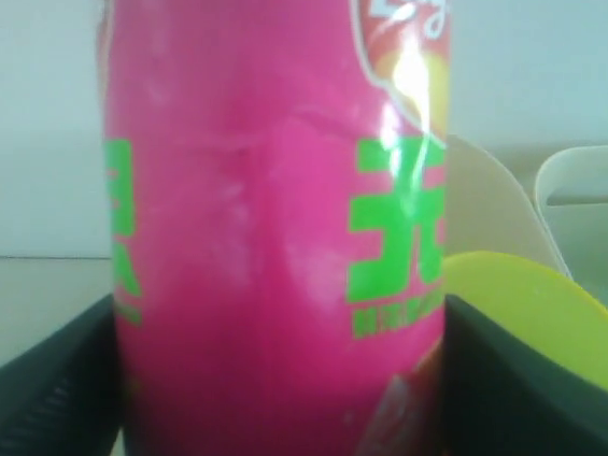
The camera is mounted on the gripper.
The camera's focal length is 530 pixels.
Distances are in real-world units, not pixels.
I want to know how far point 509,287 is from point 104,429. 11.7 cm
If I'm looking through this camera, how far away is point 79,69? 24.2 cm
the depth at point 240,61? 7.2 cm
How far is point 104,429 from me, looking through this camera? 9.8 cm
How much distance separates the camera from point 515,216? 27.5 cm
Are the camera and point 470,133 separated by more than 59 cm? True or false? False
